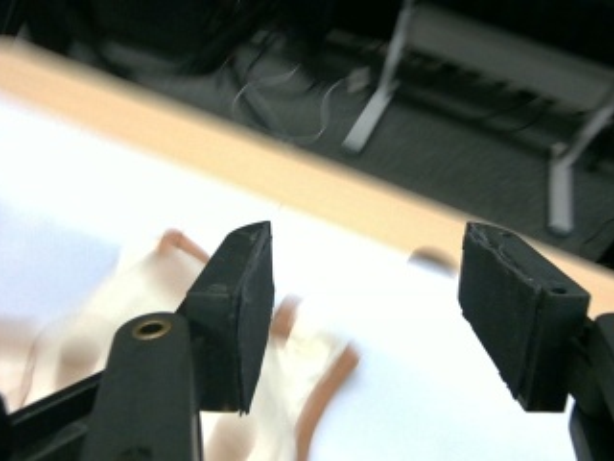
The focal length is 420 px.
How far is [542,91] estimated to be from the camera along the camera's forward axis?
1338 millimetres

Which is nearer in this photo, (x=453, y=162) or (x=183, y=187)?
(x=183, y=187)

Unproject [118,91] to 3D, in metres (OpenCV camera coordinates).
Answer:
(-0.205, -0.151, 0.465)

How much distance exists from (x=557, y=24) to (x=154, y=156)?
1.308 m

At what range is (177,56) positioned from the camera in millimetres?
1517

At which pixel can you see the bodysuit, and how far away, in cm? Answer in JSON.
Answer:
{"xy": [119, 296], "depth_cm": 29.5}

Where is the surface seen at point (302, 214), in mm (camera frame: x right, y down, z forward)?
(-4, -15, 377)

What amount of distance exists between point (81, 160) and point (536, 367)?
389 mm

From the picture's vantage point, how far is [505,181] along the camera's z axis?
1.414m

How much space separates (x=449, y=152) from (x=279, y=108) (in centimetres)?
63.5

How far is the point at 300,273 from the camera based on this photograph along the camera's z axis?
0.326 metres

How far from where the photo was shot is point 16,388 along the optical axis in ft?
0.824

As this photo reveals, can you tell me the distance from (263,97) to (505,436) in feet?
4.761

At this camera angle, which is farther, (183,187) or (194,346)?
(183,187)

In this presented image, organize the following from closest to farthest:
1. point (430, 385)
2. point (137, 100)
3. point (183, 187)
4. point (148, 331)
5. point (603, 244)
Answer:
1. point (148, 331)
2. point (430, 385)
3. point (183, 187)
4. point (137, 100)
5. point (603, 244)

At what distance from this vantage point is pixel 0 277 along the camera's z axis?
11.55 inches

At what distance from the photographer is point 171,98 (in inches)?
57.28

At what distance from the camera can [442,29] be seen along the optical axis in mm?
1328
